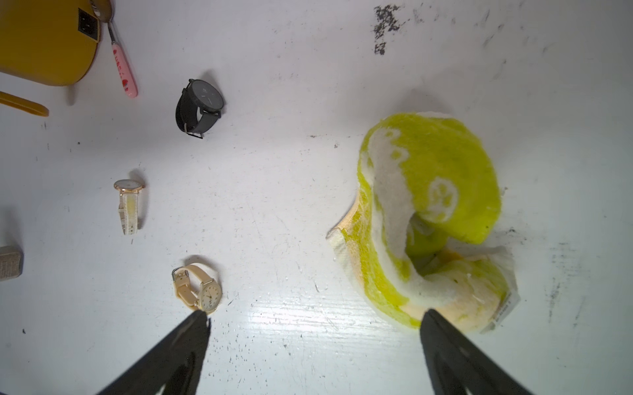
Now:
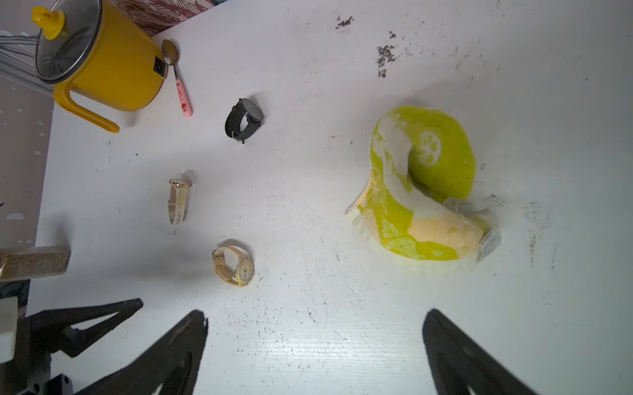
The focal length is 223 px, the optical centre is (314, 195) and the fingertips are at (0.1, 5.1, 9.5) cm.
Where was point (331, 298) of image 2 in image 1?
[308, 332]
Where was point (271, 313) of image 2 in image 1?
[242, 341]
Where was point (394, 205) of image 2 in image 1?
[385, 281]
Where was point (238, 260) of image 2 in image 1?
[200, 286]
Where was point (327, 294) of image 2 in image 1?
[304, 327]
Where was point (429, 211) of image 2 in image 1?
[432, 302]
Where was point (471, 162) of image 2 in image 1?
[495, 207]
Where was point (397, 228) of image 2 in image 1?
[387, 299]
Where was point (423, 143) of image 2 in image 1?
[433, 202]
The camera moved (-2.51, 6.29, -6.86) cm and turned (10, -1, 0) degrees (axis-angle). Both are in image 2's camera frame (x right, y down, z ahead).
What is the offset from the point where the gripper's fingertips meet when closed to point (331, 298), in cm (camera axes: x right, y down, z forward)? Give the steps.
Same point in image 1: (308, 332)
Lens distortion: small
Without the rotation = (308, 332) rotated by (-10, 1, 0) degrees = (311, 393)
Parallax in y = 393 − 298 = 95 px
Pixels from centre = 393 − 195 = 198 px
Depth = (focal length × move down − pixels from centre × move ahead) / parallax = (223 × 6.29 − 198 × (-6.86)) / 95 = (1402.67 − (-1358.28)) / 95 = 2760.95 / 95 = 29.1 cm
Right of the camera ≈ 2.2 cm
Down from the camera ≈ 12.7 cm
From the fingertips = (right, down, depth) − fingertips = (2.2, 12.7, 29.1) − (0.1, 5.1, 9.5) = (2.1, 7.6, 19.6) cm
Would the fingertips close on that exact spot? no
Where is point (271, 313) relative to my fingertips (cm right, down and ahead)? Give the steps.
Same point in image 1: (242, 341)
Lens distortion: small
Without the rotation = (242, 341) rotated by (-10, 1, 0) degrees = (236, 403)
Parallax in y = 403 − 313 = 90 px
Pixels from centre = 403 − 195 = 208 px
Depth = (focal length × move down − pixels from centre × move ahead) / parallax = (223 × 6.29 − 208 × (-6.86)) / 90 = (1402.67 − (-1426.88)) / 90 = 2829.55 / 90 = 31.4 cm
Right of the camera ≈ -6.1 cm
Down from the camera ≈ 15.6 cm
From the fingertips = (right, down, depth) − fingertips = (-6.1, 15.6, 31.4) − (0.1, 5.1, 9.5) = (-6.2, 10.5, 21.9) cm
Would the fingertips close on that exact spot? no
